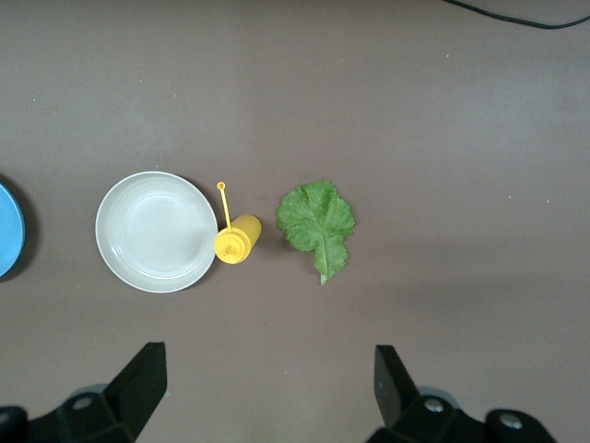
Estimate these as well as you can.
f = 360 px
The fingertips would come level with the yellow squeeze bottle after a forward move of 28.1cm.
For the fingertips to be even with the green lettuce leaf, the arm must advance 41.2cm.
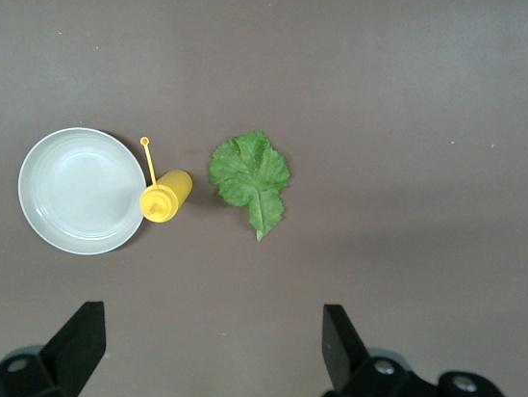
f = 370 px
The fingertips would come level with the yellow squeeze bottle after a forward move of 27.7cm.
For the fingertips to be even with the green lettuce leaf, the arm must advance 40.9cm.
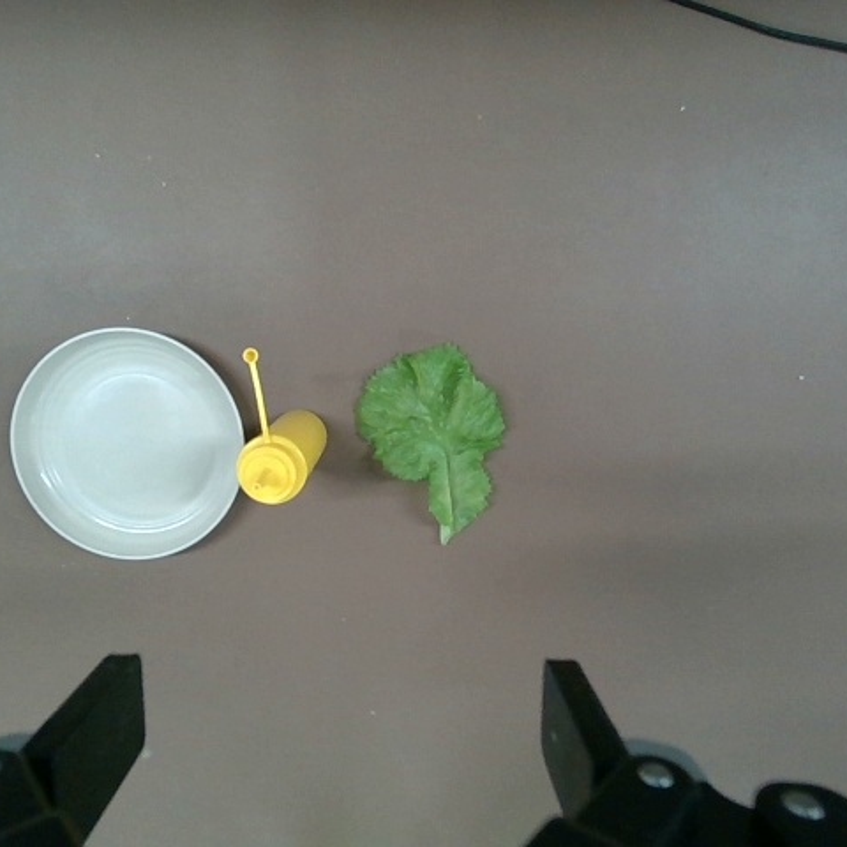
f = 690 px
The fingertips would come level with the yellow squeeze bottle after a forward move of 28.2cm.
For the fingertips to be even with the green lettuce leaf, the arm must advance 41.3cm.
